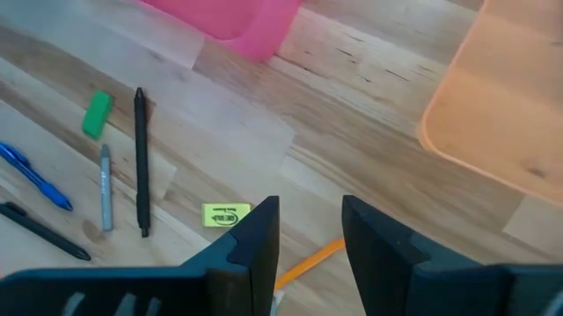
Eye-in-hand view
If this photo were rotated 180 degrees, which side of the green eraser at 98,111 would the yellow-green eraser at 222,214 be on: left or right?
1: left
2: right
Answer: 1
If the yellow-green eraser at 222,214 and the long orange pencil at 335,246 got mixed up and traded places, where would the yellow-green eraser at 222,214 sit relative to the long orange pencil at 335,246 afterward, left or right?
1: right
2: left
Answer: 1
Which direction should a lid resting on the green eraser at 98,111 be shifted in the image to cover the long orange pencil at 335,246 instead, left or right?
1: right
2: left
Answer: 1
